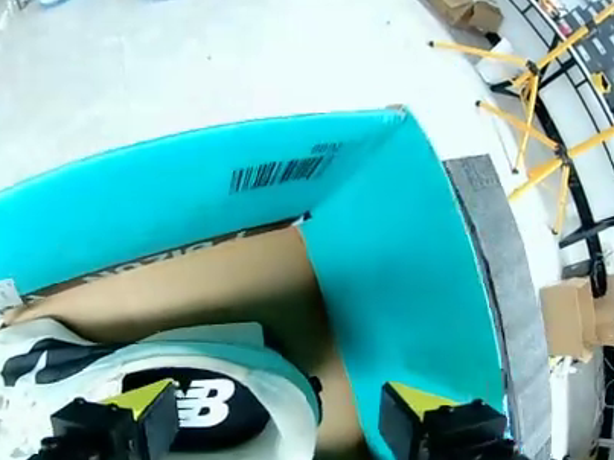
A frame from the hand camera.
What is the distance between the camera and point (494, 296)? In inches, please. 12.2
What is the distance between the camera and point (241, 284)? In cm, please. 22.3
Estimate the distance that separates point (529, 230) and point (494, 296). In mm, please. 1626
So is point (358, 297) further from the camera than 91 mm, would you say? yep
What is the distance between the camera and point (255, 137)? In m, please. 0.098
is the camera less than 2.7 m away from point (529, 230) yep
